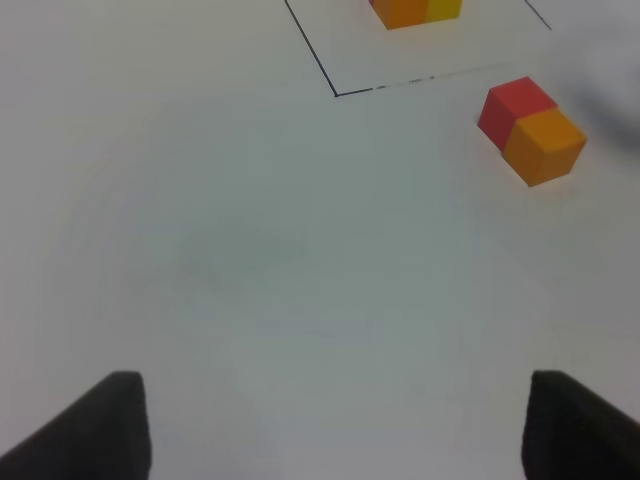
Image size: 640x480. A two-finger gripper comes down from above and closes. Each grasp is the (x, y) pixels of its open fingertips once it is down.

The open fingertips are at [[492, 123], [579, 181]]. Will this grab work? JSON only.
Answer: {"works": false, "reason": "finger_hits_object"}

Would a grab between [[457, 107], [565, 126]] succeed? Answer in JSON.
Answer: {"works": true}

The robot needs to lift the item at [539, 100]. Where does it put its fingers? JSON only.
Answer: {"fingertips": [[476, 113], [543, 185]]}

